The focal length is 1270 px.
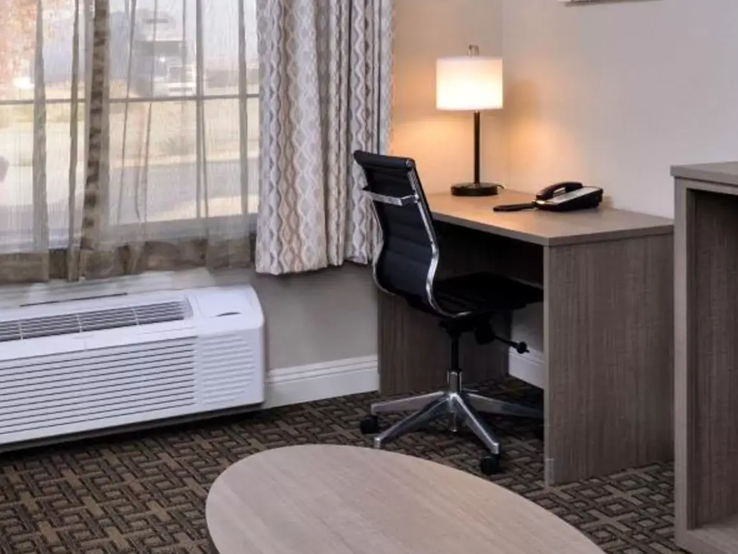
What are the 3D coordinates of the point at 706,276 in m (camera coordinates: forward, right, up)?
(3.20, 0.87, 0.00)

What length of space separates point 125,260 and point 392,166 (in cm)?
107

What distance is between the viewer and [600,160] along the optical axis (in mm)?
4444

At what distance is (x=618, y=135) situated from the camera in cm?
434

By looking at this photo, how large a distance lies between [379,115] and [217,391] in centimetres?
114

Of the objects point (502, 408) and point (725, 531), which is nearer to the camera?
point (725, 531)

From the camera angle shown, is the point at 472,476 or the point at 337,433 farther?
the point at 337,433

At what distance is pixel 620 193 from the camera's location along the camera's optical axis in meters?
4.34

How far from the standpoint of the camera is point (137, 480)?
13.2ft

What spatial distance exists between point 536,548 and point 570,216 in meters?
2.06

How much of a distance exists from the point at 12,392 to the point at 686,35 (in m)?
2.40

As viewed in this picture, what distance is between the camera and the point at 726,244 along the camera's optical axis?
3.22 meters

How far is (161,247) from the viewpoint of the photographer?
4495 mm

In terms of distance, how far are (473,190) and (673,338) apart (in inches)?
49.7

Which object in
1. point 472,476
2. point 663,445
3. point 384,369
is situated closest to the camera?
point 472,476

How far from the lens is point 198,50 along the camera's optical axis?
14.6ft

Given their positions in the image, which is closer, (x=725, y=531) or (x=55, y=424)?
(x=725, y=531)

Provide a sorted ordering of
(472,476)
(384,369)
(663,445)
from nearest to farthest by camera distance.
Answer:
(472,476)
(663,445)
(384,369)

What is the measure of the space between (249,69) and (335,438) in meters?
1.32

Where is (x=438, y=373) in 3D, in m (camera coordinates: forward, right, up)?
(4.89, 0.27, -0.37)

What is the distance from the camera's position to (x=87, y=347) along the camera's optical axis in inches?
167

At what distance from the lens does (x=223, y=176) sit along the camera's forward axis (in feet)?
15.0

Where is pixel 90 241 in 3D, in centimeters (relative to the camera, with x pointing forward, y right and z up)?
(441, -92, 12)
